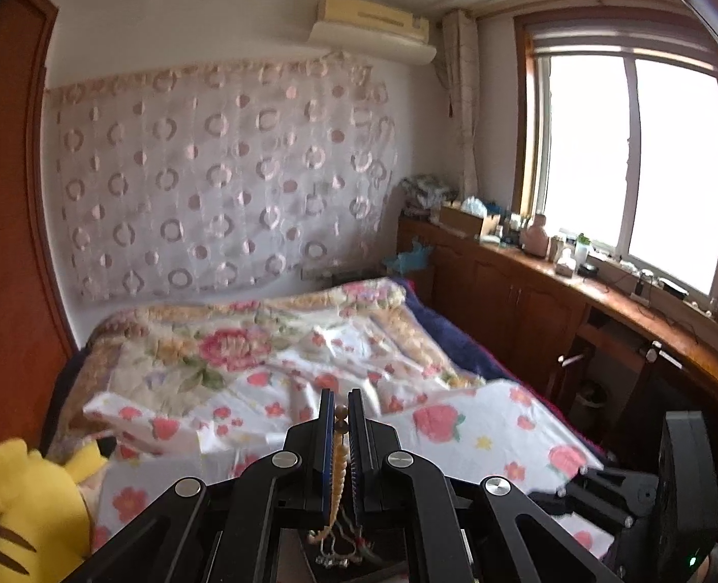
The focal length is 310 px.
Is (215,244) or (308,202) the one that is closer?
(215,244)

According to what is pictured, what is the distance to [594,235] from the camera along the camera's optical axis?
1.46 metres

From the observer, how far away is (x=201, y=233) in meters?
1.75

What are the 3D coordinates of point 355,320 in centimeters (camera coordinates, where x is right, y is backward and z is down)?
(-1.4, -124.7, 11.7)

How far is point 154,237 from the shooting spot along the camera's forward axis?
161.7cm

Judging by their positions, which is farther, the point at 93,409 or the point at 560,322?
the point at 560,322

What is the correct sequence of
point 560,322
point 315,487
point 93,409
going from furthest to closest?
point 560,322 → point 93,409 → point 315,487

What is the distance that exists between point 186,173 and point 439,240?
64.21 inches

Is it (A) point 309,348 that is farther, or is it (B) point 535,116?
(B) point 535,116

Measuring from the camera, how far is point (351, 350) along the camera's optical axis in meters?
1.06

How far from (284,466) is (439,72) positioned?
2.68 m

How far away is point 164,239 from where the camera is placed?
5.427 ft

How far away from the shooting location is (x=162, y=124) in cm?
138.6

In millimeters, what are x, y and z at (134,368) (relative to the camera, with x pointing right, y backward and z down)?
(-721, -792, 234)

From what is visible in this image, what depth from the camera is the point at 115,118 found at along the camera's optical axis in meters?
1.22

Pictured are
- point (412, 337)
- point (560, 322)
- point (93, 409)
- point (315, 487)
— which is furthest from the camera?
point (560, 322)

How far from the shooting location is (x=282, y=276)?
2.11m

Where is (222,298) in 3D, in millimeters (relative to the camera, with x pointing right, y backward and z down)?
(-918, -1967, 38)

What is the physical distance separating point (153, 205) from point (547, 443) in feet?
6.79

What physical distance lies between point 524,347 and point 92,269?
2588 millimetres

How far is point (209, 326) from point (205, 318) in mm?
68

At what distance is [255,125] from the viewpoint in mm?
1647

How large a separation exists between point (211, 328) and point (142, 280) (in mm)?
1011
